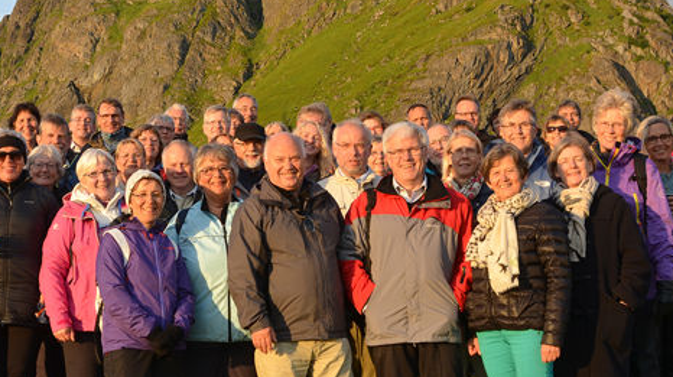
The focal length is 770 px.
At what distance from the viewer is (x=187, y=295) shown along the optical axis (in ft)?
21.1

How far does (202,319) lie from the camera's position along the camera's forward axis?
259 inches

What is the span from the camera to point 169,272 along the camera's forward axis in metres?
6.30

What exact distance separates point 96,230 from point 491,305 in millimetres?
3434

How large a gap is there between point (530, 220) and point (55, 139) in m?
5.90

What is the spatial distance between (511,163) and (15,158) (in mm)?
4456

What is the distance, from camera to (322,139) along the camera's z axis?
8805 mm

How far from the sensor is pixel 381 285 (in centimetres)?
647

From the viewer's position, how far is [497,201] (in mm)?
6559

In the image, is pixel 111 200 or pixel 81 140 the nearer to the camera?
pixel 111 200

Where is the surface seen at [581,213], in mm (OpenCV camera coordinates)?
(1989, 200, 6596)

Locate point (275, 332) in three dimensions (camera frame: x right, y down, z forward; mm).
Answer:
(-500, 1167, 6255)

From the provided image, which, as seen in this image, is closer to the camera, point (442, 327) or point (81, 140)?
point (442, 327)

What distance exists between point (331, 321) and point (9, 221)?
3.11m

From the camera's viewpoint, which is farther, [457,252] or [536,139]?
[536,139]

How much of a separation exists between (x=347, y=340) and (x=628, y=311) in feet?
7.49

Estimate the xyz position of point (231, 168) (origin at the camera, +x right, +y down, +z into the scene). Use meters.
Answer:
(-0.94, -0.18, 6.86)

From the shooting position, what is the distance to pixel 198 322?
6.58 metres

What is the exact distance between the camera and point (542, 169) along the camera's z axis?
315 inches

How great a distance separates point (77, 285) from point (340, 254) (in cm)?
232

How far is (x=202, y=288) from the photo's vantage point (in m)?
6.61
